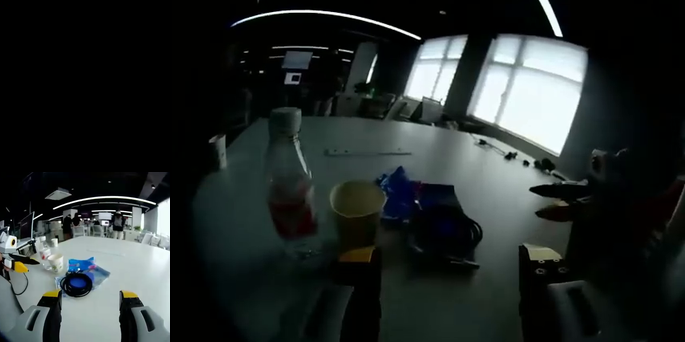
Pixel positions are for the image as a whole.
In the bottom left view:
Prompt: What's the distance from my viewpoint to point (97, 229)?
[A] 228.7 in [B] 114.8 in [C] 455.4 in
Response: B

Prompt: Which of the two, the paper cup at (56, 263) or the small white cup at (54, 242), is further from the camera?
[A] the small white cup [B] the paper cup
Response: A

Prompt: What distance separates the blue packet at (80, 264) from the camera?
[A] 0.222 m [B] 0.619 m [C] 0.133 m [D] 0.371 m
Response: D

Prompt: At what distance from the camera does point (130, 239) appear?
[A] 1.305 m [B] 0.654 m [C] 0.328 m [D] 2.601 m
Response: D

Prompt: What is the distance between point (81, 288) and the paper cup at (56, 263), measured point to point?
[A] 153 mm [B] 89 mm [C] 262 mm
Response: A

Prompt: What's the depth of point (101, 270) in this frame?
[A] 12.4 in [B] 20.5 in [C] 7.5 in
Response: A

